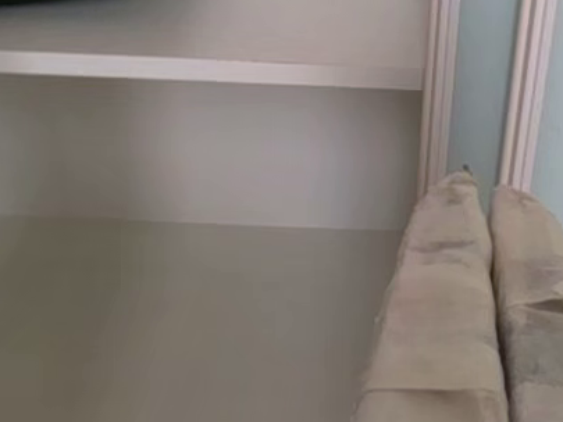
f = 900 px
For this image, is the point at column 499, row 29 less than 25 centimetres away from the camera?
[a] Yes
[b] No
b
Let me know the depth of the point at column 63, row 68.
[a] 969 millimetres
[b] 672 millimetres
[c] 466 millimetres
b
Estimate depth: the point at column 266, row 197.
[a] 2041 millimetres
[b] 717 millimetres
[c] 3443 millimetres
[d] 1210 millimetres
d
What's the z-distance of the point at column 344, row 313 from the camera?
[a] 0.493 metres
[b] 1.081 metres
b
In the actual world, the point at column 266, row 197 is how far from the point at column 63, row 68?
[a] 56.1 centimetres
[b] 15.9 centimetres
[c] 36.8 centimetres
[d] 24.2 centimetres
a
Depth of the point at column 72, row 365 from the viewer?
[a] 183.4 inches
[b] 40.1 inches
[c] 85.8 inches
b
